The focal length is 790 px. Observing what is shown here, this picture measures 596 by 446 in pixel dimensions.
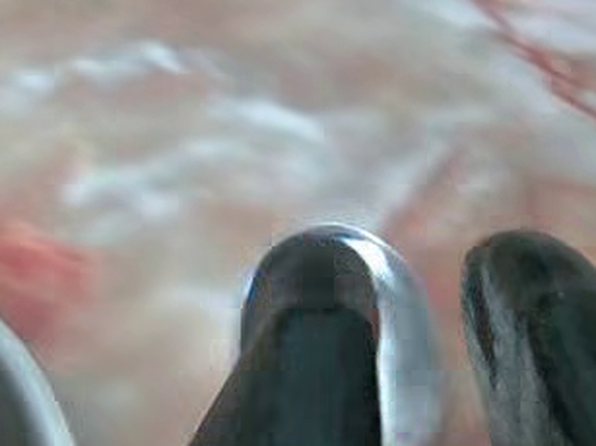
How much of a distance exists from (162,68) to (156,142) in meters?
0.037

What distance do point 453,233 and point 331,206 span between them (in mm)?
31

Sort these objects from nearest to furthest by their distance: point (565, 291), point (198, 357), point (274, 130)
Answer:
point (565, 291), point (198, 357), point (274, 130)

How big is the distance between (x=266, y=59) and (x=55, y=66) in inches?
2.67

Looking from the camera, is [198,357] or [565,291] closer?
[565,291]

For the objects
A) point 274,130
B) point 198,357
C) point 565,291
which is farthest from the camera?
point 274,130

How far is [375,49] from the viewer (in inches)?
9.79

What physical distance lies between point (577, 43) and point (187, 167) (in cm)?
12.8

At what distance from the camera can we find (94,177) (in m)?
0.211

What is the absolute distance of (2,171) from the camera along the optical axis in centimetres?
21.6

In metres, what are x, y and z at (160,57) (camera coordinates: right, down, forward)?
(-0.044, -0.052, 0.253)

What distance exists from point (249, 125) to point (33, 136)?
62 mm

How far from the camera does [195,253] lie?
0.187m

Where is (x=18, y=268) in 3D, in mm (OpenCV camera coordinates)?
(-67, 11, 188)

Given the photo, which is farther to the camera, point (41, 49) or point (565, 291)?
point (41, 49)

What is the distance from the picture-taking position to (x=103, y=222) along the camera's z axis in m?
0.198

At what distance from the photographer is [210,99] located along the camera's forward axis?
0.765ft

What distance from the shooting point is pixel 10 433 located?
0.383 ft

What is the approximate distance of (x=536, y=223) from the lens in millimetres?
186

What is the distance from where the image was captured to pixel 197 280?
180mm

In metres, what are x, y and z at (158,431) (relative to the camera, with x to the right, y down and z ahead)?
(-0.027, 0.041, 0.150)

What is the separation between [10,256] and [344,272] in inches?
4.96
